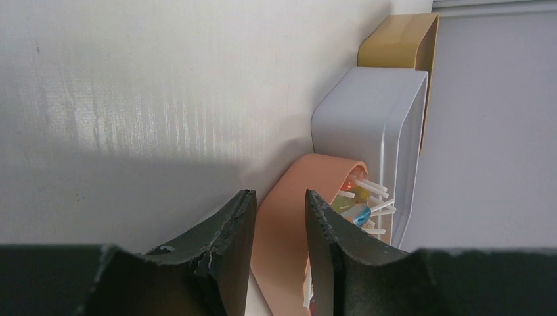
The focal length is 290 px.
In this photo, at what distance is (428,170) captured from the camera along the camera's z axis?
2.228 ft

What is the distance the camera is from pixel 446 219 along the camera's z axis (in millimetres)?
686

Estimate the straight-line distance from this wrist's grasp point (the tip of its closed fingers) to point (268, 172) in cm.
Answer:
3.7

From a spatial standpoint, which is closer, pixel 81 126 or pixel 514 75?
pixel 81 126

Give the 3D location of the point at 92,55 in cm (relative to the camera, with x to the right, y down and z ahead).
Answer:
(-5.9, -3.2, 8.7)

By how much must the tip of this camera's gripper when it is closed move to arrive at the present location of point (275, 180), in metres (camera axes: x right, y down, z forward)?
(-0.003, -0.005, 0.044)

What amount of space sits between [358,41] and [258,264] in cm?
21.9

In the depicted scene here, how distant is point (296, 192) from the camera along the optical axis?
0.557 ft

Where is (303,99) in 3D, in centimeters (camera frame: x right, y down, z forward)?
(1.5, -4.4, 20.3)

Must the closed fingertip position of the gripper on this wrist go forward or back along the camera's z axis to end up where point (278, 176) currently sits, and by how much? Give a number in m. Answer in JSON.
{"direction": "forward", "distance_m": 0.045}

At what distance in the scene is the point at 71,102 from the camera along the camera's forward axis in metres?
0.085

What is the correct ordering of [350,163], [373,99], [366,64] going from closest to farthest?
1. [350,163]
2. [373,99]
3. [366,64]

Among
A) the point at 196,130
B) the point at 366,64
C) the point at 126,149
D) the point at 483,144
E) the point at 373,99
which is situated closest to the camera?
the point at 126,149

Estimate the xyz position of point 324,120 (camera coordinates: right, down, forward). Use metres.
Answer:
(0.031, -0.030, 0.214)

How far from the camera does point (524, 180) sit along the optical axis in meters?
0.587

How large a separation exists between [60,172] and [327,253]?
0.272 feet

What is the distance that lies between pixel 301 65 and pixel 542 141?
62.2 cm

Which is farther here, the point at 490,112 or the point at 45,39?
the point at 490,112

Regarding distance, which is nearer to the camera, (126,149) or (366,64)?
(126,149)

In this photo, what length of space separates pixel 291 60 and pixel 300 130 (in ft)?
0.165

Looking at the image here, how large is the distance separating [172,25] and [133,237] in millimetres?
83

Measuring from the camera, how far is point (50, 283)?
3.0 cm

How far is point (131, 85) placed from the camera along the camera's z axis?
99mm

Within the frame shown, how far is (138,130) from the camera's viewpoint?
104 mm

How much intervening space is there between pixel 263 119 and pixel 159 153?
6.9cm

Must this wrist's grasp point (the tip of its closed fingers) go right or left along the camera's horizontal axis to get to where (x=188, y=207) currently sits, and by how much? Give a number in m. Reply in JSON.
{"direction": "left", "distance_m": 0.042}

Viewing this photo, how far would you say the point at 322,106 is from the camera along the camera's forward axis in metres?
0.220
